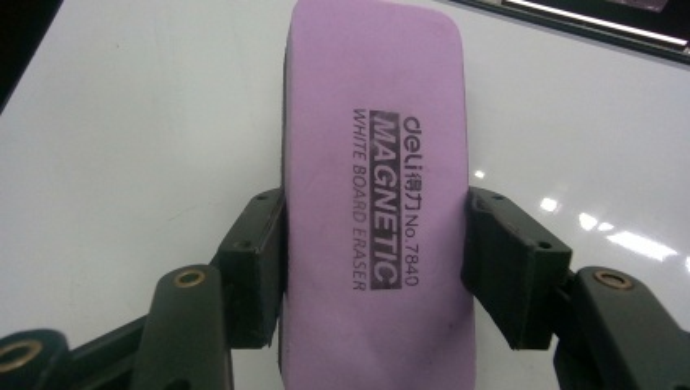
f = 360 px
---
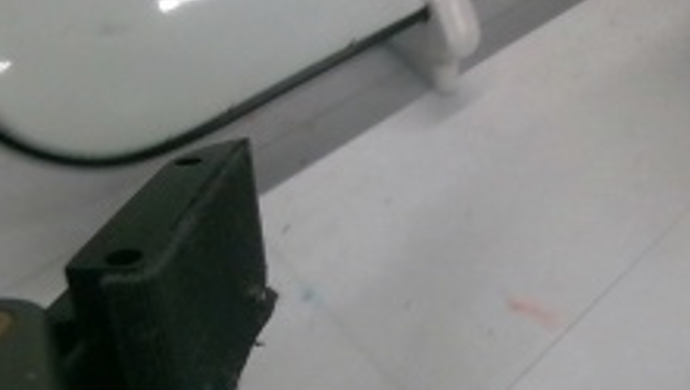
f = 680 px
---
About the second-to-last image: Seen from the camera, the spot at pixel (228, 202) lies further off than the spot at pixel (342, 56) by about 2.1 inches.
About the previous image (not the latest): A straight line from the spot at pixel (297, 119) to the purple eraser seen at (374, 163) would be 0.9 inches long.
